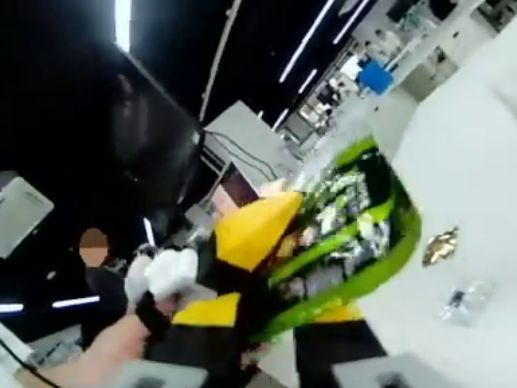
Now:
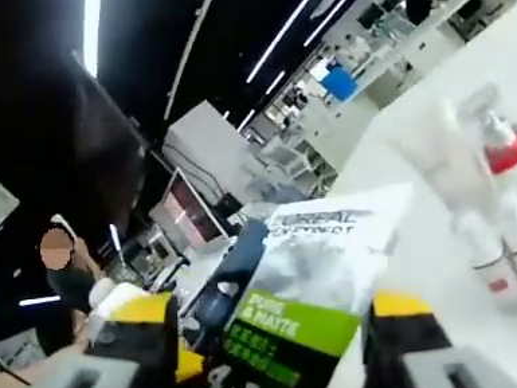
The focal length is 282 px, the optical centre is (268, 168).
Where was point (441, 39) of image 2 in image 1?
[473, 27]
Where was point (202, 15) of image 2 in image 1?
[233, 14]
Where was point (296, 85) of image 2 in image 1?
[328, 83]
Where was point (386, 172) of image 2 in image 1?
[445, 154]
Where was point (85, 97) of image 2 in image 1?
[129, 89]
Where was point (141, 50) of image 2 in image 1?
[173, 51]
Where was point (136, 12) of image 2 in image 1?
[166, 13]
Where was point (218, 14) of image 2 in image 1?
[249, 12]
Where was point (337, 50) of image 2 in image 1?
[368, 45]
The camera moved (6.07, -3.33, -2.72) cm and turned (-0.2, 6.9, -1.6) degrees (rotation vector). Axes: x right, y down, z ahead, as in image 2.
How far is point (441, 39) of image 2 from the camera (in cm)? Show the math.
In image 1: (473, 27)
Lens distortion: too large to triangulate
Depth ≈ 175.8 cm
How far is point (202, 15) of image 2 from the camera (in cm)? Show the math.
In image 1: (233, 14)
Lens distortion: too large to triangulate
Depth ≈ 279.9 cm
